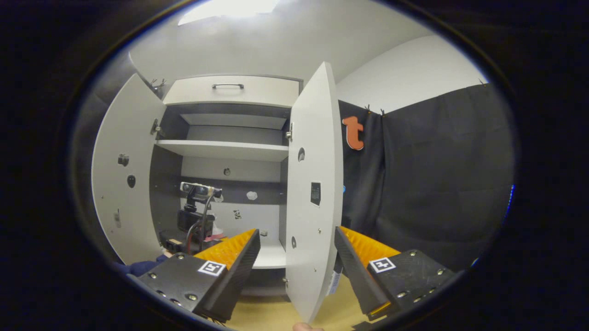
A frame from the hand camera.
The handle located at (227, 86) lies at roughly 40.2 centimeters from the camera.
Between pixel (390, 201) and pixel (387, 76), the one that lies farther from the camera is pixel (387, 76).
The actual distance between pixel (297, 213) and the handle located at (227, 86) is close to 51.5 centimeters.
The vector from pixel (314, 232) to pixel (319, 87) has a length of 31.8 centimeters.
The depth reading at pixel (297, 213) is 33.1 centimeters.
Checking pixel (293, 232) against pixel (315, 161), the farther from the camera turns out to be pixel (293, 232).
